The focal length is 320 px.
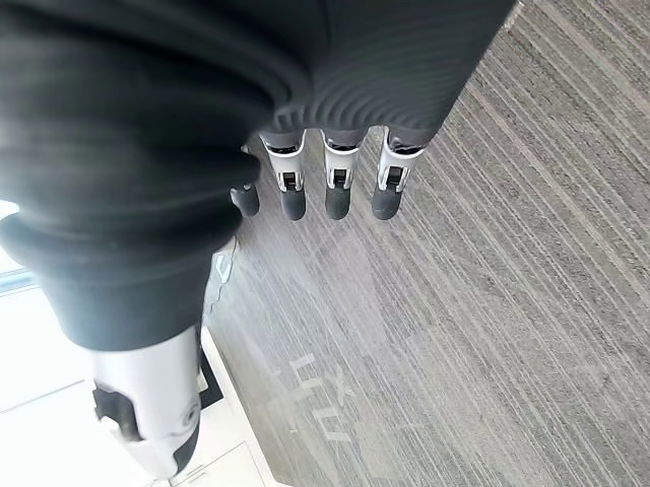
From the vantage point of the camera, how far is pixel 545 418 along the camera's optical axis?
2.319 feet

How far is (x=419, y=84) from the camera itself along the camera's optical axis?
0.076 meters

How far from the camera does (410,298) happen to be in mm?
940

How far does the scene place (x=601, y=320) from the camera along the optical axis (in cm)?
57.4

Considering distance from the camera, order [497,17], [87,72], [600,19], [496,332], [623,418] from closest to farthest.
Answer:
[87,72], [497,17], [600,19], [623,418], [496,332]

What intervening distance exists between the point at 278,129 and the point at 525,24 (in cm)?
69.6

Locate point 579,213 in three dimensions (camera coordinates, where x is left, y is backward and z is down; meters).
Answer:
(-0.479, -0.561, -0.083)

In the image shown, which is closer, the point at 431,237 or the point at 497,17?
the point at 497,17

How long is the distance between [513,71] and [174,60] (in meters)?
0.734

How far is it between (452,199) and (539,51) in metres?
0.302

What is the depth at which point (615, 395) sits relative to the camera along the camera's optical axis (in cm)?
58.3

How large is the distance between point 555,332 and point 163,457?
30.88 inches

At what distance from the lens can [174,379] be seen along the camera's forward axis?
7.1 cm

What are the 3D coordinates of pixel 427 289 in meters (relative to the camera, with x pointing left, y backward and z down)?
(-0.325, -0.874, 0.080)

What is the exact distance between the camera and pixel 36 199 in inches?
1.76

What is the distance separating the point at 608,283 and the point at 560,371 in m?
0.216

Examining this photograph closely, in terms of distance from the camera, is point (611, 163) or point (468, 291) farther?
point (468, 291)

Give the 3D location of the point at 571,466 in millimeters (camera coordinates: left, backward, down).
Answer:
(-572, -685, 447)

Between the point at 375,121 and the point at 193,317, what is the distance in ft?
0.233

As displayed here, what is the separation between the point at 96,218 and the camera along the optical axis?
4.7cm

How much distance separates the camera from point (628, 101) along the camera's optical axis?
470 mm

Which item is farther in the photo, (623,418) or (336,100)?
(623,418)

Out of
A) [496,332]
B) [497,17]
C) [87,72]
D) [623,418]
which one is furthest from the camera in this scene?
[496,332]
